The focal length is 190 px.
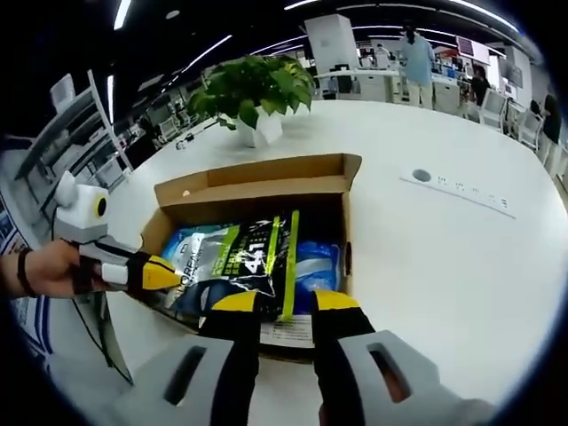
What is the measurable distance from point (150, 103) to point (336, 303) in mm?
6756

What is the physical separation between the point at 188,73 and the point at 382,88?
5578 mm

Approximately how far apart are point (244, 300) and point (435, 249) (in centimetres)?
24.1

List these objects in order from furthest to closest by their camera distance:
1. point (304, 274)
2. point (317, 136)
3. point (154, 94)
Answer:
point (154, 94) > point (317, 136) > point (304, 274)

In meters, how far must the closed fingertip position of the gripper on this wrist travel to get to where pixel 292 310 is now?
0.02

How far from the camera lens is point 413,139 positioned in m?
0.40

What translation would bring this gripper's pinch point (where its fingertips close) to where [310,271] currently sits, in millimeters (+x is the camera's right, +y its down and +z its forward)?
(11, -1, 32)

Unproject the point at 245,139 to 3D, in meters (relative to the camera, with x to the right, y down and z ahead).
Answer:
(-0.125, -0.223, 0.559)

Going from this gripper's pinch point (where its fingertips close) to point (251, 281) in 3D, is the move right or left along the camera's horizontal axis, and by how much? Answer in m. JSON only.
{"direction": "left", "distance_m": 0.040}

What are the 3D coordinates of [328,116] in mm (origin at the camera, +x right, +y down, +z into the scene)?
(170, -359, 646)

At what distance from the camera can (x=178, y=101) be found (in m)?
4.47

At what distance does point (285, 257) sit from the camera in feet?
0.54

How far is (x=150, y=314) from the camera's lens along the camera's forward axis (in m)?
0.21

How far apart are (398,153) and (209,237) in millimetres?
419

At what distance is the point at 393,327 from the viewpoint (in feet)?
0.47

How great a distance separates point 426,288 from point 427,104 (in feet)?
8.44

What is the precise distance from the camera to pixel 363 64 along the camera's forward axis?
136.73 inches

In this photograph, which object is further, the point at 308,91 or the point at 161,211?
the point at 308,91

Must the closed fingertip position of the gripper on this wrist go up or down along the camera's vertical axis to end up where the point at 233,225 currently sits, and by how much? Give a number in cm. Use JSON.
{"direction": "up", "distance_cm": 3.5}

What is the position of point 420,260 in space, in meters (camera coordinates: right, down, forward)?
(0.170, 0.064, 0.185)

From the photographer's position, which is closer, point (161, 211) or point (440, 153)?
point (161, 211)

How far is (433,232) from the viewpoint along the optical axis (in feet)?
0.67

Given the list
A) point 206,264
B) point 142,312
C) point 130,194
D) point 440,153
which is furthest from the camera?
point 130,194

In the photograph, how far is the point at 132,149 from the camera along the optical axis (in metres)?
1.77

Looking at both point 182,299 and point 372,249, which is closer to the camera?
point 182,299

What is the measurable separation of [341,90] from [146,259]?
4.51 m

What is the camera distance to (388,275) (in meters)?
0.19
